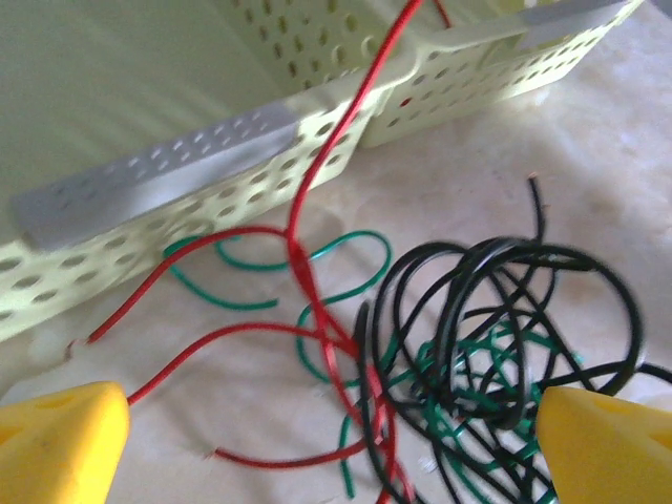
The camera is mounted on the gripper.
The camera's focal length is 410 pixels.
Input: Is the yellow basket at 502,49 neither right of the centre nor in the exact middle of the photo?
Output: No.
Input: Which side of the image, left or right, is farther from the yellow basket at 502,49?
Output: Left.
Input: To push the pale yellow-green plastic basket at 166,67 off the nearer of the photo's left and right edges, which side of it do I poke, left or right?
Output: Right.
